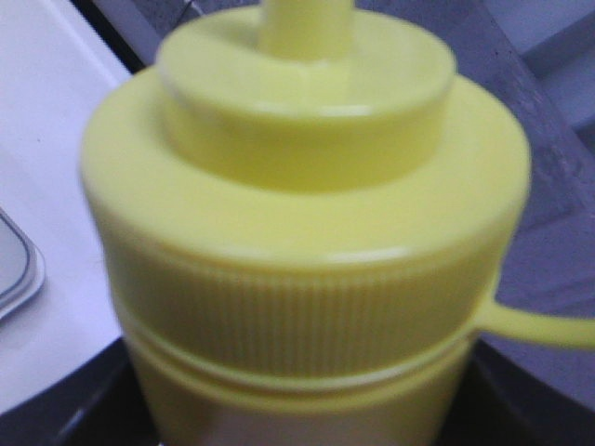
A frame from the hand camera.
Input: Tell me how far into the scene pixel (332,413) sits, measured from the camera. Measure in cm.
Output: 6.2 cm
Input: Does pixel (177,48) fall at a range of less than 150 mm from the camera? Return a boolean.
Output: true
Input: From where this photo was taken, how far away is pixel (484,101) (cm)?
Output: 7.4 cm
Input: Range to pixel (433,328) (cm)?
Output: 6.0 cm
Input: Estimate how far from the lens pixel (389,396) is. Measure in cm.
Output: 6.5 cm
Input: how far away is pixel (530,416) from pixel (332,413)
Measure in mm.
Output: 26 mm
